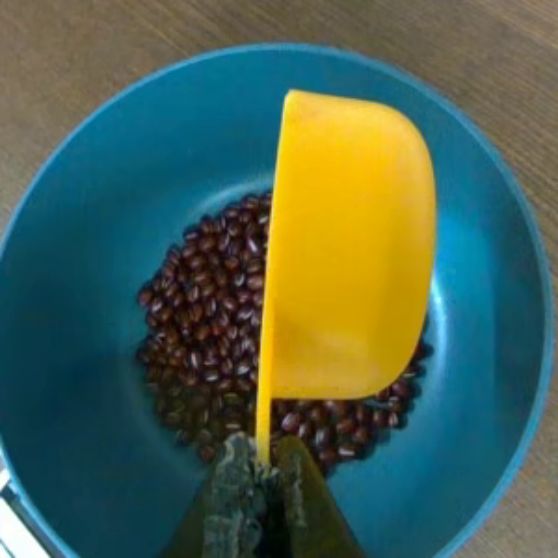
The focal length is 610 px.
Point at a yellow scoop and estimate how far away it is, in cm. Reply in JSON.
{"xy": [348, 265], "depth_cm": 10.2}
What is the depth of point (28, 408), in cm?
19.1
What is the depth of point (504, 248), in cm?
17.4
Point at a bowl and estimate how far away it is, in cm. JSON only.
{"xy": [172, 151], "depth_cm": 22.8}
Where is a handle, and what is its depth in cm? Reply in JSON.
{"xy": [13, 531], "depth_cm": 25.8}
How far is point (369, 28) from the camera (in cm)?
30.5
